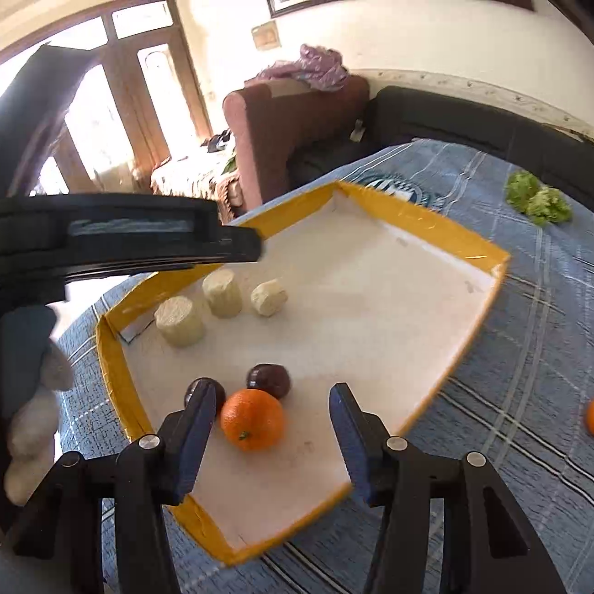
Jaw opening for the orange @ <251, 417>?
Answer:
That'd be about 4 centimetres.
